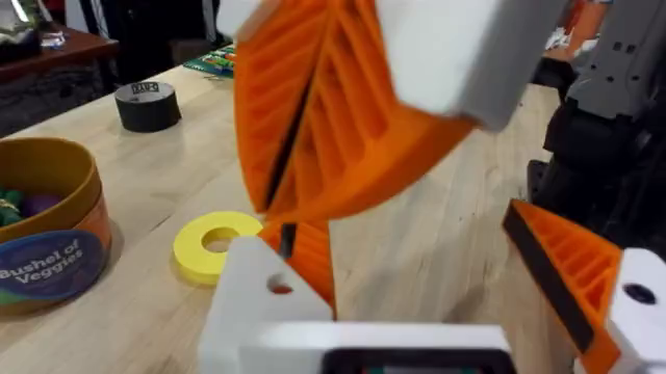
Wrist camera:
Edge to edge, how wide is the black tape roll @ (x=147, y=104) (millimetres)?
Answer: ~82 millimetres.
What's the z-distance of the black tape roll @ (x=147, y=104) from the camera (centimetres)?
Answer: ~54.9 centimetres.
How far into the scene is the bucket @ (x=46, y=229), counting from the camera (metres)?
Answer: ~0.274 metres.
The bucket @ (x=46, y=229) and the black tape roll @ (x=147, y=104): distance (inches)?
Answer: ~12.6 inches.
